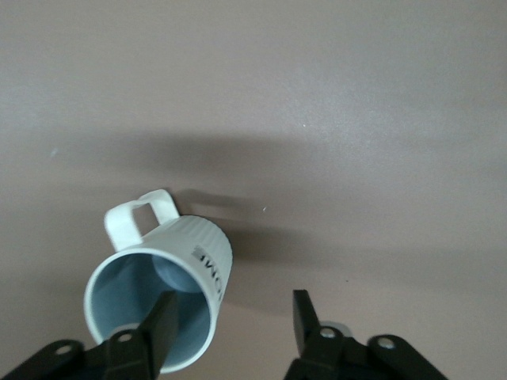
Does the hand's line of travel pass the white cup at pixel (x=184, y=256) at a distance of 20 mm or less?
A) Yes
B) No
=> B
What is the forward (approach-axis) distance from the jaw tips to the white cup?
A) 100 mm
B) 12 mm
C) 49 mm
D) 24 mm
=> D
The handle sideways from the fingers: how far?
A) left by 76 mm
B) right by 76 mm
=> A
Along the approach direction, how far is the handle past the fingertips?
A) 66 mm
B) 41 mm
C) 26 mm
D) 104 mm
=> B
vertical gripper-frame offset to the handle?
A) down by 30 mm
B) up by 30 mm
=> B
